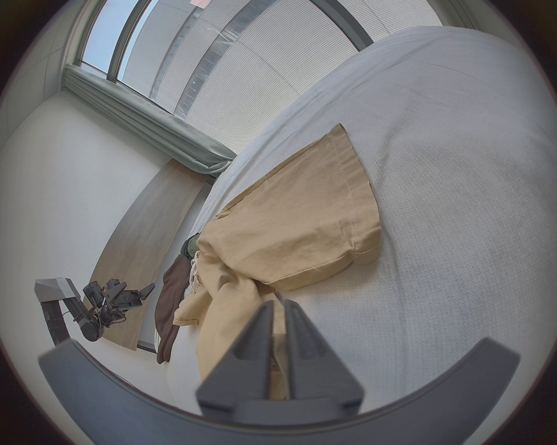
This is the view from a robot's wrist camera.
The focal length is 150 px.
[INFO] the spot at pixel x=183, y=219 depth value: 105.2 cm
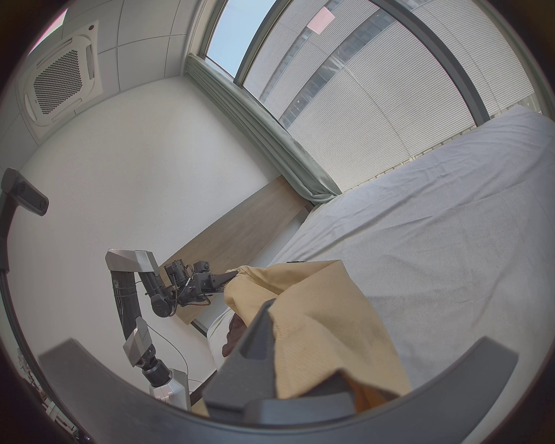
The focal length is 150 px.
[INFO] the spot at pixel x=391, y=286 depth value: 30.0 cm
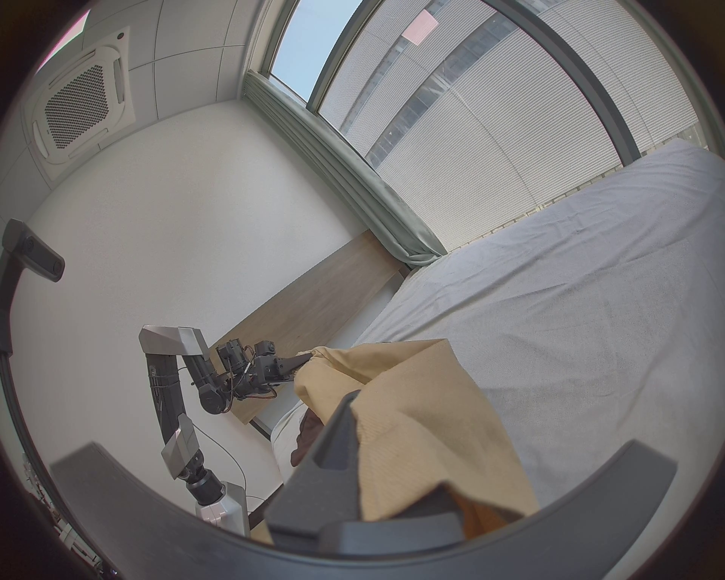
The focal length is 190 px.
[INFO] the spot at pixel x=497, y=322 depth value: 44.5 cm
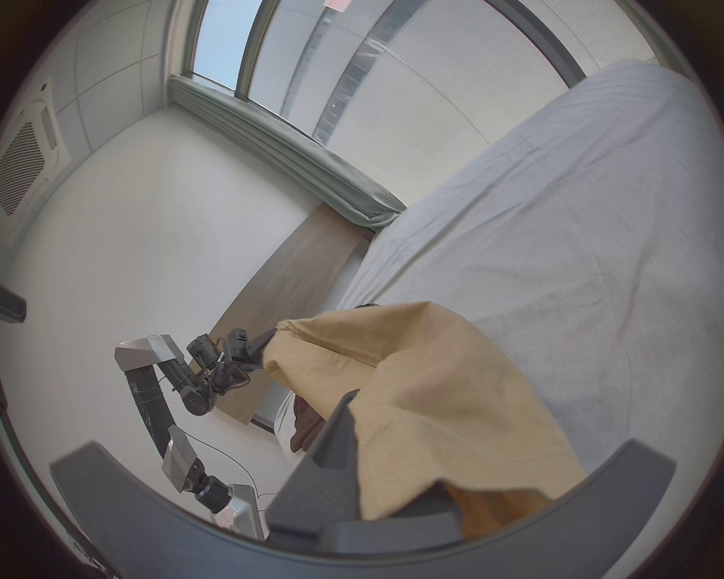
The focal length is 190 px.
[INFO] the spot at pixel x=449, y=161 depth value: 103.9 cm
